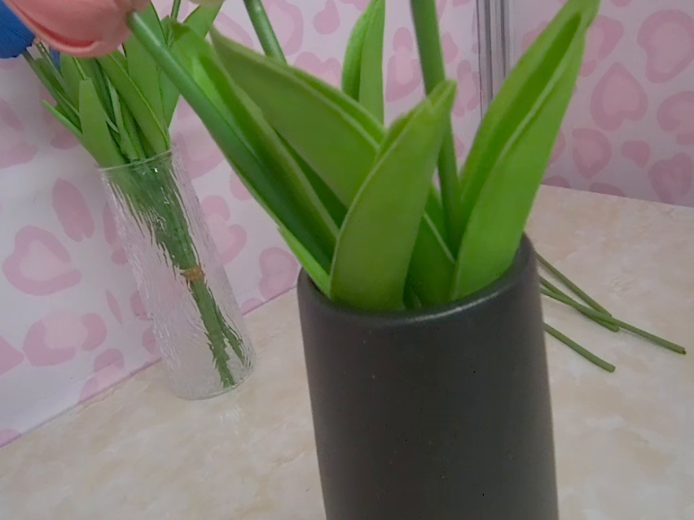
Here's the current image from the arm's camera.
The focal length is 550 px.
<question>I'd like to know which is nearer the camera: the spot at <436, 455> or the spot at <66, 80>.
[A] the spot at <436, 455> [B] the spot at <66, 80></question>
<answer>A</answer>
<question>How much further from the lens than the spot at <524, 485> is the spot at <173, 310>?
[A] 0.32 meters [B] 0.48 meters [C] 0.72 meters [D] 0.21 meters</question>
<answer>A</answer>
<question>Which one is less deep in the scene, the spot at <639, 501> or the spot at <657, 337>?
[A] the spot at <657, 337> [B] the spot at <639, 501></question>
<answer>B</answer>
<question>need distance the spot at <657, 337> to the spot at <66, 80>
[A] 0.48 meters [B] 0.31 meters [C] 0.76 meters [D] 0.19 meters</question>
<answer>A</answer>
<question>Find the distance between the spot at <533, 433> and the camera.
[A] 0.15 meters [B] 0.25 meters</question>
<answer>A</answer>
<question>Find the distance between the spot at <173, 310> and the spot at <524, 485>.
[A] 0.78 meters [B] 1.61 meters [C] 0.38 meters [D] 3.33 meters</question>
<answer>C</answer>
